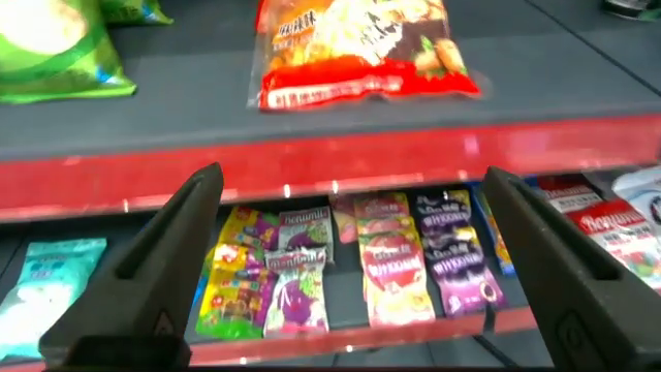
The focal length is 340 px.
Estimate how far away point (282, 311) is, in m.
0.56
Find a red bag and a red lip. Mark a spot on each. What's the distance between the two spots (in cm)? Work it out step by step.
Red bag: at (360, 51), depth: about 25.6 cm
Red lip: at (340, 155), depth: about 24.8 cm
Gap across the image: about 8.1 cm
Depth gap = 25.6 - 24.8 = 0.8 cm
Distance = sqrt(gap across the image^2 + depth gap^2) = sqrt(8.1^2 + 0.8^2) = 8.1 cm
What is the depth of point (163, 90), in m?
0.30
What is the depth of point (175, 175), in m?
0.25
